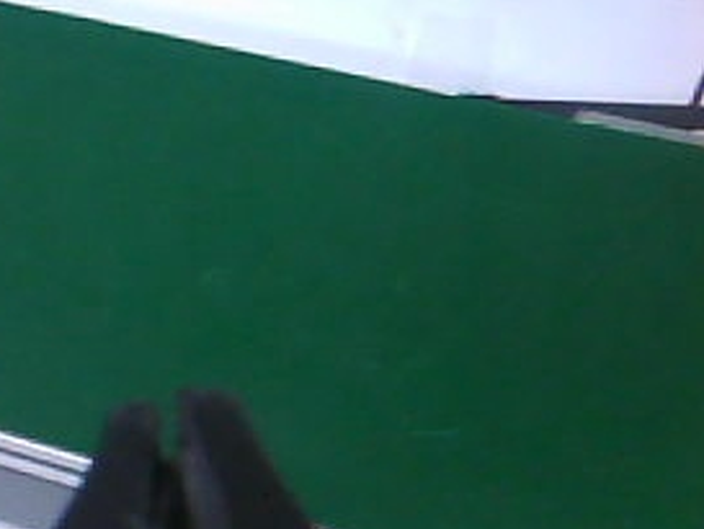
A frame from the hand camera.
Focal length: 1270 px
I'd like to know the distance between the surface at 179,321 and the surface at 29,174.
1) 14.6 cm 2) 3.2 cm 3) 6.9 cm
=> 3) 6.9 cm
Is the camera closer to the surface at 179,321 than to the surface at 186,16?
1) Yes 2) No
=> 1) Yes
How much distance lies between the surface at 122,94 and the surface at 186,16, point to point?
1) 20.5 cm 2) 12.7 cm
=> 2) 12.7 cm
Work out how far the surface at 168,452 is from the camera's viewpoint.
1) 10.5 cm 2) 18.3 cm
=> 1) 10.5 cm
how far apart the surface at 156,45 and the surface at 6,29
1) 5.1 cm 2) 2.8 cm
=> 1) 5.1 cm
